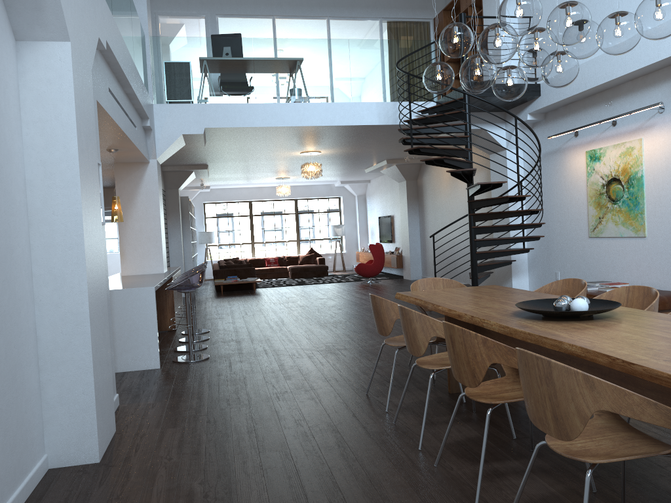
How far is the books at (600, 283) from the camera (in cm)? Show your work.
Edges: (587, 283), (612, 281)
Real size ~ 32.6 cm
Apparent size = sqrt((612 - 587)**2 + (283 - 281)**2) = 25 px
Focal length ~ 580 px
Depth = focal length * real size / apparent size = 580 * 32.6 / 25 = 756.3 cm
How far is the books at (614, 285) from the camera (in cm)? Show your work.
Edges: (600, 285), (628, 285)
Real size ~ 36.0 cm
Apparent size = 628 - 600 = 28 px
Depth = focal length * real size / apparent size = 580 * 36.0 / 28 = 745.7 cm
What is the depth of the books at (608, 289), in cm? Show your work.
Edges: (598, 291), (619, 287)
Real size ~ 25.4 cm
Apparent size = sqrt((619 - 598)**2 + (291 - 287)**2) = 21 px
Depth = focal length * real size / apparent size = 580 * 25.4 / 21 = 701.5 cm
